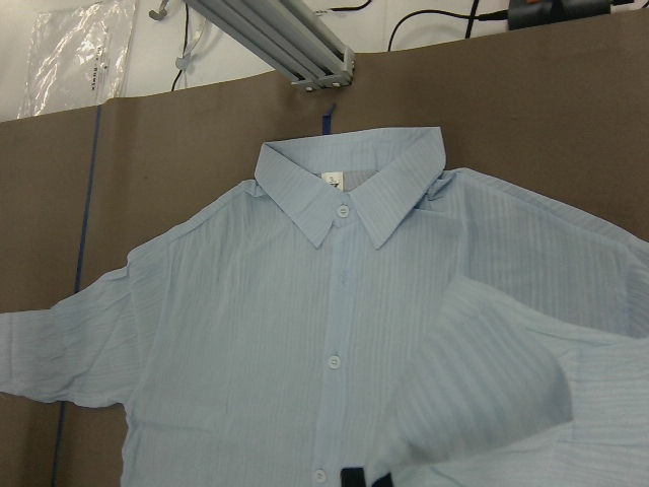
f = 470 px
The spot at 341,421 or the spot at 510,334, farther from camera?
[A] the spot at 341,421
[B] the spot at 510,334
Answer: [A]
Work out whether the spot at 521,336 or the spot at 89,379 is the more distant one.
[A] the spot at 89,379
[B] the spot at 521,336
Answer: [A]
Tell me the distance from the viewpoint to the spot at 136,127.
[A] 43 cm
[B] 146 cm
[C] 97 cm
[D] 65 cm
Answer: [D]
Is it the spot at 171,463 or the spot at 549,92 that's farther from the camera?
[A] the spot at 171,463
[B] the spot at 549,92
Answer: [A]
